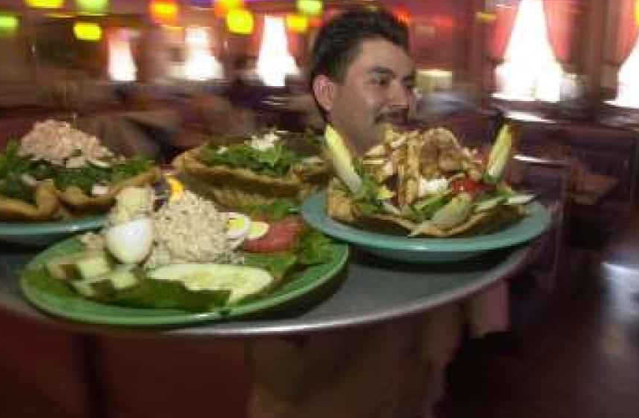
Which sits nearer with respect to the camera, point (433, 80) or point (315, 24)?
point (433, 80)

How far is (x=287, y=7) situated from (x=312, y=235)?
58.5 ft

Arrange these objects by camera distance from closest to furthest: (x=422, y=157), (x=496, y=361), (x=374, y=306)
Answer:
(x=374, y=306)
(x=422, y=157)
(x=496, y=361)

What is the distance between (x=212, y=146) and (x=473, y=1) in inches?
484

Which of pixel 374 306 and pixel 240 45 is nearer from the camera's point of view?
pixel 374 306

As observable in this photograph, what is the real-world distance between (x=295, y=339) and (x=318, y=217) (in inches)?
10.0

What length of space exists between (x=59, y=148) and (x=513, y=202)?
3.64 feet

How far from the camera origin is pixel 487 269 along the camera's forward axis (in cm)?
101

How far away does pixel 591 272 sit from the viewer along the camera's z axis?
547 centimetres

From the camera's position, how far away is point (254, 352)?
1387 millimetres

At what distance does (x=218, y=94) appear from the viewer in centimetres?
1460

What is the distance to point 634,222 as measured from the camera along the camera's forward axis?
289 inches

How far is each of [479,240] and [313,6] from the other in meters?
12.7

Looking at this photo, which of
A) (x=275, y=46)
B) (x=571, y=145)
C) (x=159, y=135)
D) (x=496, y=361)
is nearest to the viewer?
(x=496, y=361)

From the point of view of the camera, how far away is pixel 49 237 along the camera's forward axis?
117 centimetres

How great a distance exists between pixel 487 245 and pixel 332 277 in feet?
0.98

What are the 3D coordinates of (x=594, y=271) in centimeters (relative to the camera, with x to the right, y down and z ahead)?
(286, 65, 552)

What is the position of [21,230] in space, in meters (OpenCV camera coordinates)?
(-0.59, 0.04, 1.13)

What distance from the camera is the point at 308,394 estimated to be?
1390 mm

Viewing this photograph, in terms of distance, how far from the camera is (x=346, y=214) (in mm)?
1150

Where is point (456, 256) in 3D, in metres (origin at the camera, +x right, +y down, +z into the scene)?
(0.26, 0.09, 1.02)

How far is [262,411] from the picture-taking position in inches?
58.1

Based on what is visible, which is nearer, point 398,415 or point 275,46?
point 398,415
